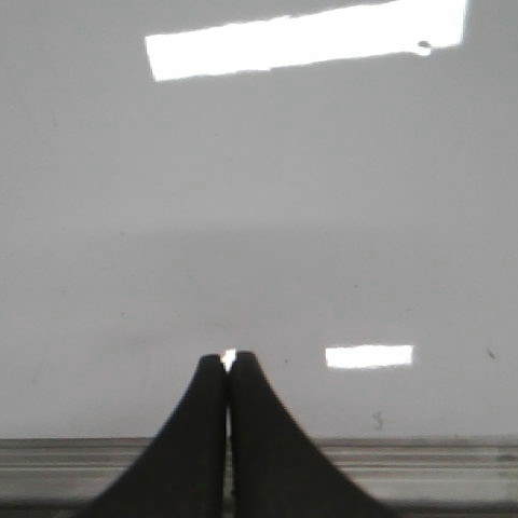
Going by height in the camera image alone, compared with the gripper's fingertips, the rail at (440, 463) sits lower.
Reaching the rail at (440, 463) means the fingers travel 6.4 cm to the right, 4.7 cm down and 2.9 cm forward.
